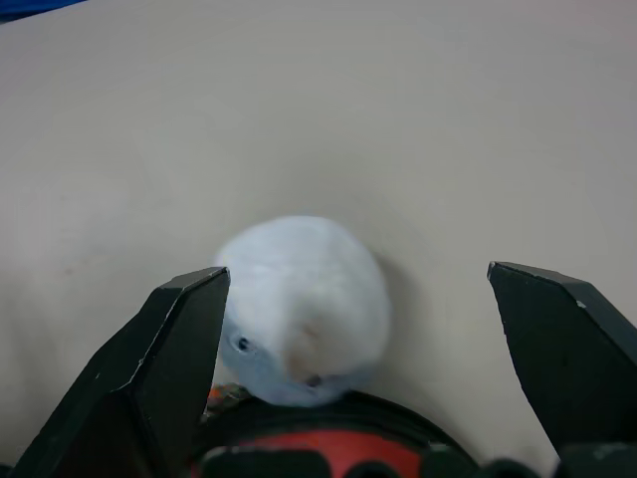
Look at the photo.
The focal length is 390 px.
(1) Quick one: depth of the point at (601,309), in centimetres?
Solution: 6.8 centimetres
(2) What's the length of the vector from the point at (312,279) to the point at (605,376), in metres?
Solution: 0.098 metres
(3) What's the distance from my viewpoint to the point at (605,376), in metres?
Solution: 0.062 metres
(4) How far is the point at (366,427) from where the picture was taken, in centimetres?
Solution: 15.6 centimetres
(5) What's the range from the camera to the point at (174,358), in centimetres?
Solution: 6.7 centimetres
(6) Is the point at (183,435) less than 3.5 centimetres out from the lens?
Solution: no
